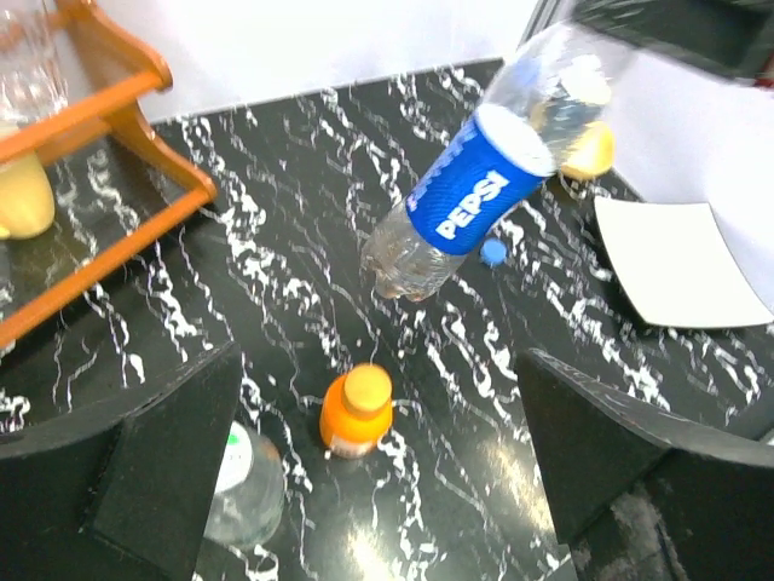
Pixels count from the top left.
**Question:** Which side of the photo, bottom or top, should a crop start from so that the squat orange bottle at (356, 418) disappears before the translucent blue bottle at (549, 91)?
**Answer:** bottom

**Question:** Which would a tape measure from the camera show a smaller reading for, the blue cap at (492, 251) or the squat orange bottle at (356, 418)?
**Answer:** the squat orange bottle

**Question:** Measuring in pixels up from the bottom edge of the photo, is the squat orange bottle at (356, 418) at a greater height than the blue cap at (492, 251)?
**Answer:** no

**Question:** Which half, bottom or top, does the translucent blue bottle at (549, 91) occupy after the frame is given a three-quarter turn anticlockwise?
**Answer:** bottom

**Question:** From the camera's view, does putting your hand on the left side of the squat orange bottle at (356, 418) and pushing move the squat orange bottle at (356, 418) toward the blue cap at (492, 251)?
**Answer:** yes

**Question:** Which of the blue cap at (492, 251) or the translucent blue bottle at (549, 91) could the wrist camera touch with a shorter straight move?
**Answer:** the translucent blue bottle

